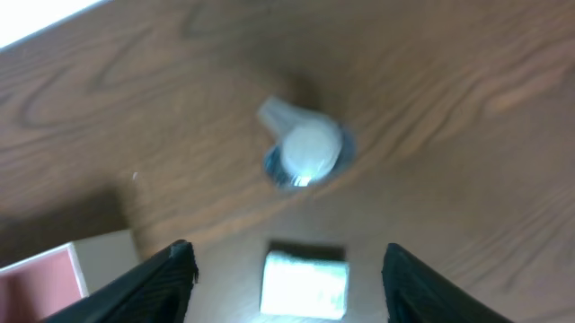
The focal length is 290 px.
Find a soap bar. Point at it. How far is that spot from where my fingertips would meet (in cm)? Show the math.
Where the fingertips would meet: pixel (284, 267), depth: about 9.5 cm
Soap bar: pixel (304, 286), depth: about 30.0 cm
Ahead = object depth - fingertip depth = 30.0 - 9.5 = 20.5 cm
Right of the fingertips: about 2.0 cm
Down from the fingertips: about 9.6 cm
Total distance = sqrt(ahead^2 + right^2 + down^2) = sqrt(20.5^2 + 2.0^2 + 9.6^2) = 22.7 cm
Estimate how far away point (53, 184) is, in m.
0.36
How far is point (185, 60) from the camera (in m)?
0.36
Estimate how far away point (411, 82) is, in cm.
34.3
